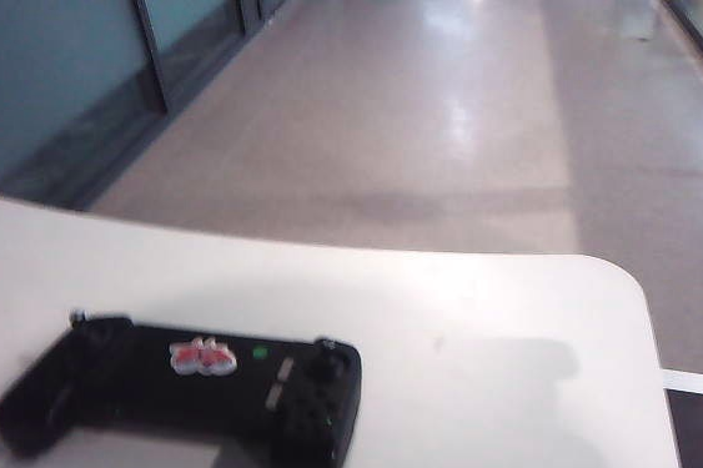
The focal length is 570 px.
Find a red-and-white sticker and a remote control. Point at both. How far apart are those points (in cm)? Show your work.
Red-and-white sticker: pixel (201, 356), depth ≈ 39.3 cm
Remote control: pixel (290, 393), depth ≈ 35.0 cm
Difference across the image ≈ 7.0 cm
Depth difference = 39.3 - 35.0 = 4.3 cm
Straight-line distance = sqrt(difference across the image^2 + depth difference^2) = sqrt(7.0^2 + 4.3^2) = 8.2 cm
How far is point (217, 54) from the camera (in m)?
2.704
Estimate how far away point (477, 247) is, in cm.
165.5
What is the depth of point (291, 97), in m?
2.473
